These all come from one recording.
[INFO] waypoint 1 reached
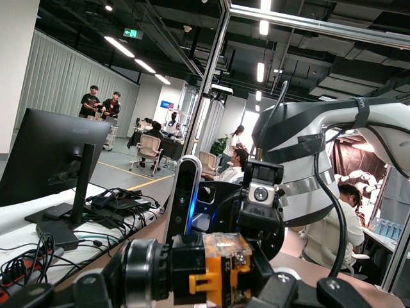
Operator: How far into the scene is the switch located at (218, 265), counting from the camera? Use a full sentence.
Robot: The scene depth at the switch located at (218, 265) is 116 mm.
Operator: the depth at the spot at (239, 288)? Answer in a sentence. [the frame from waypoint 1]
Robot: The distance from the camera to the spot at (239, 288) comes out to 117 mm.
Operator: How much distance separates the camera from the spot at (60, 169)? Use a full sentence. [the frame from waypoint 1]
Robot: From the lens, the spot at (60, 169) is about 948 mm away.
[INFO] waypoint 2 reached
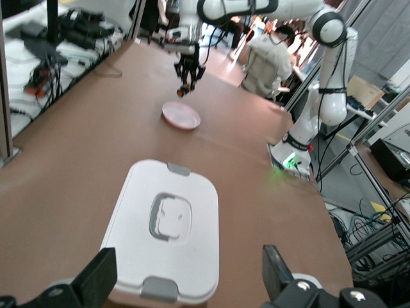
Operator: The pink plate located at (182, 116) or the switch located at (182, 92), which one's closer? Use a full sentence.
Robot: Comparing the switch located at (182, 92) with the pink plate located at (182, 116), the nearer to the camera is the switch.
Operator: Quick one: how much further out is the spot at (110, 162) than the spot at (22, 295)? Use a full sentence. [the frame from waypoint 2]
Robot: The spot at (110, 162) sits deeper in the scene than the spot at (22, 295), by 320 mm.
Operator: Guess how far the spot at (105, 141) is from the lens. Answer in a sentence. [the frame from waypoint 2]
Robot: The distance from the camera to the spot at (105, 141) comes out to 847 mm.
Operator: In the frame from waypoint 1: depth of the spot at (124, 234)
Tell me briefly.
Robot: The depth of the spot at (124, 234) is 1027 mm.
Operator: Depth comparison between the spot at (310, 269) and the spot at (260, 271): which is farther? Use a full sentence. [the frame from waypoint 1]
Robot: When the spot at (310, 269) and the spot at (260, 271) are compared by camera distance, the farther is the spot at (310, 269).
